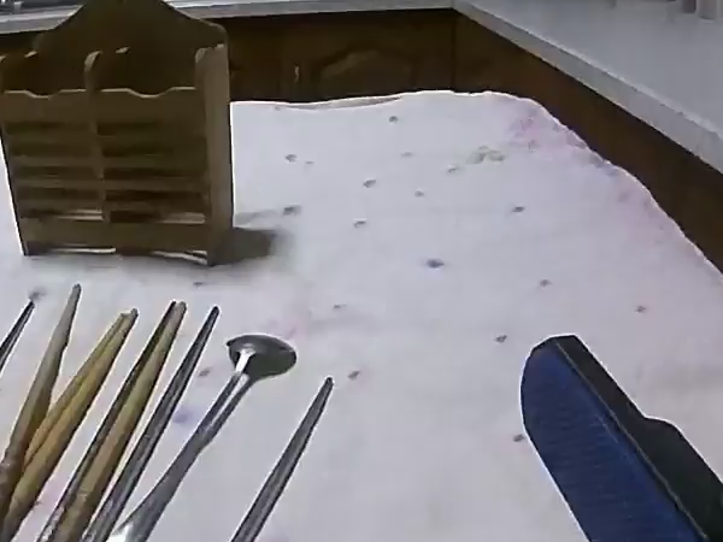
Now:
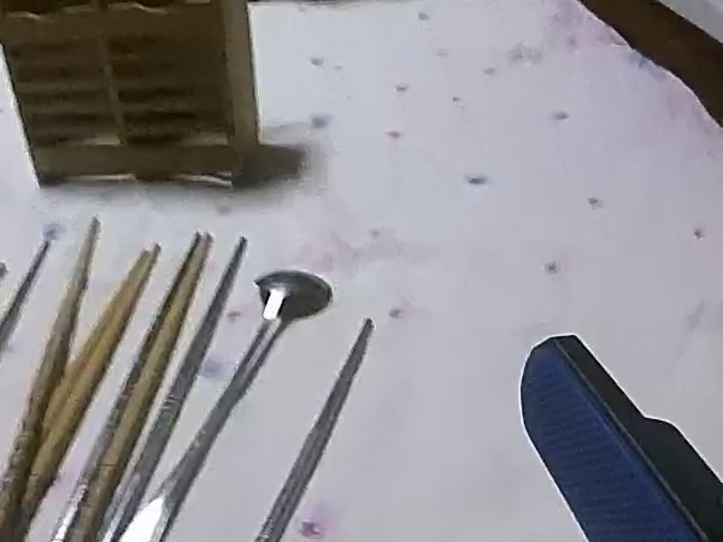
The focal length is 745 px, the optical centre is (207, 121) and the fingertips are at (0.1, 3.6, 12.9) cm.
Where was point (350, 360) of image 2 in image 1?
[310, 412]
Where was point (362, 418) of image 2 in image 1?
[320, 461]
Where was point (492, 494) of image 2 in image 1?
[435, 523]
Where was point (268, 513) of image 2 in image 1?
[231, 538]
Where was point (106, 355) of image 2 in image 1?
[85, 401]
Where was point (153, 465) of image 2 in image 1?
[127, 494]
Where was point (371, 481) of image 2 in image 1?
[326, 513]
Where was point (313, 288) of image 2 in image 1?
[279, 351]
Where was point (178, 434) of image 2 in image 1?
[150, 469]
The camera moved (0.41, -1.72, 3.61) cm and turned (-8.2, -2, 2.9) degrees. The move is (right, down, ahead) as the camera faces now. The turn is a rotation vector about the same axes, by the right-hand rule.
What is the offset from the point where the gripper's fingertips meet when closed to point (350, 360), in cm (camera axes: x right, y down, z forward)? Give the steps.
Same point in image 1: (310, 412)
Lens distortion: too large to triangulate
Depth by eye: about 30.0 cm
Right of the camera: about 6.0 cm
Down from the camera: about 10.1 cm
Offset = (right, down, depth) - fingertips = (6.0, 10.1, 30.0) - (0.1, 3.6, 12.9) = (5.9, 6.5, 17.1) cm
Between the fingers? no
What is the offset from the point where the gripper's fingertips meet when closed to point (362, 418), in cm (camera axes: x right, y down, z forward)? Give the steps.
Same point in image 1: (320, 461)
Lens distortion: too large to triangulate
Depth by eye: about 26.8 cm
Right of the camera: about 6.0 cm
Down from the camera: about 11.5 cm
Offset = (right, down, depth) - fingertips = (6.0, 11.5, 26.8) - (0.1, 3.6, 12.9) = (5.9, 7.9, 13.9) cm
Between the fingers? no
